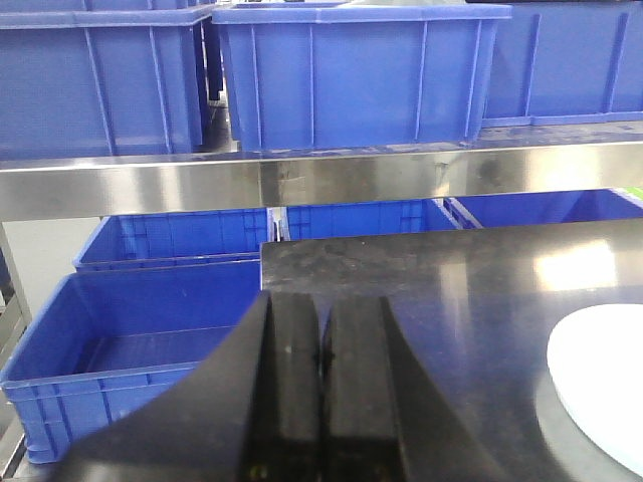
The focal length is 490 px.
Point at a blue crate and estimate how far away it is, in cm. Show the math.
Location: (323, 75)
Endpoints: (226, 77), (489, 68)
Size in the image = sqrt((489 - 226)**2 + (77 - 68)**2) = 263 px
Actual size ~ 32.9 cm
Depth = focal length * actual size / size in the image = 490 * 32.9 / 263 = 61.3 cm
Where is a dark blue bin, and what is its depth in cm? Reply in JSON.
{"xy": [568, 57], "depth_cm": 72.4}
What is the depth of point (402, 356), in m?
0.09
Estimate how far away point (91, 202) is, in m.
0.56
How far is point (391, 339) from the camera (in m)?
0.10
